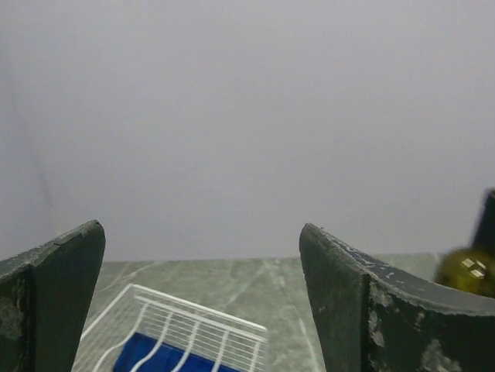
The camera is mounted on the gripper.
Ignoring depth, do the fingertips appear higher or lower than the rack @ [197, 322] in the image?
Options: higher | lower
higher
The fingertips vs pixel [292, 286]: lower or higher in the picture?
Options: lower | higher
higher
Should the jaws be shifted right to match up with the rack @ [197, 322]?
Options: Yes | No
No
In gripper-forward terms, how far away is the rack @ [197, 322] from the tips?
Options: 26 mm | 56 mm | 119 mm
56 mm
